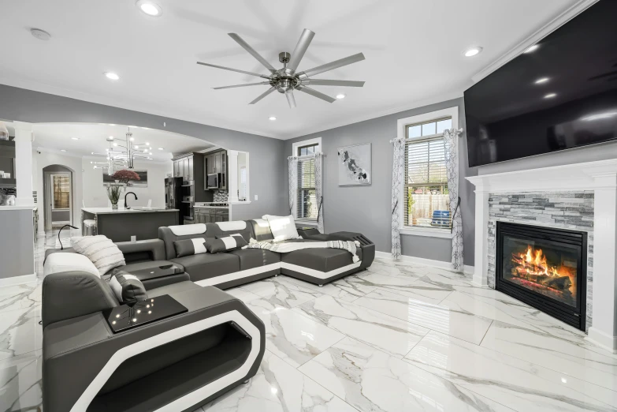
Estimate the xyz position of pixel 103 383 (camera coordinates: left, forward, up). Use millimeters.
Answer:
(911, 1160, -786)

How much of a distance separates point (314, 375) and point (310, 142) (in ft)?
17.8

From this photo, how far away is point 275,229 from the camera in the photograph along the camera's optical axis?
4727 millimetres

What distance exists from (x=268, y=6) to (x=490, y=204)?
359 centimetres

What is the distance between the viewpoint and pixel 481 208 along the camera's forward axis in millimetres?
3613

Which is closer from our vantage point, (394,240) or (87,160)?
(394,240)

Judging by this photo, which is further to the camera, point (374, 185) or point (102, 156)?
point (102, 156)

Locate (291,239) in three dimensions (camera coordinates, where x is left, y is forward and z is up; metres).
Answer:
(0.30, 4.75, -0.61)

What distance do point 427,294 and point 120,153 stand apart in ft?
28.0

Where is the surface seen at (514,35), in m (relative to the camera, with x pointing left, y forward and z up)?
(-2.16, 2.74, 1.79)

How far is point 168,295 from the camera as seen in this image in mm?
1755

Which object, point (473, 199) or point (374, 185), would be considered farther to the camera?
point (374, 185)

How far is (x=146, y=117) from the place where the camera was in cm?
477

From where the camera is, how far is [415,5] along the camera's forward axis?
2.29 m

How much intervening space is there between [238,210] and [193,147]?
11.0 ft

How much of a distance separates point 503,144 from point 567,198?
3.05 feet

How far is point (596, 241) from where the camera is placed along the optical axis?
2.22 m

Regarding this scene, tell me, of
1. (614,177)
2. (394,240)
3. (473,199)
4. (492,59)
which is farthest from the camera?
(394,240)

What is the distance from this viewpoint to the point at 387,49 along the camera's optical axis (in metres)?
2.95

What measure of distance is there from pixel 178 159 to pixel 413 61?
8.32 meters

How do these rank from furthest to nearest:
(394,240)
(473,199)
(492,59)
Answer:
(394,240) → (473,199) → (492,59)

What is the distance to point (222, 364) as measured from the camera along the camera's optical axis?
160 cm

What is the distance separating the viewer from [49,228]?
9.36 metres
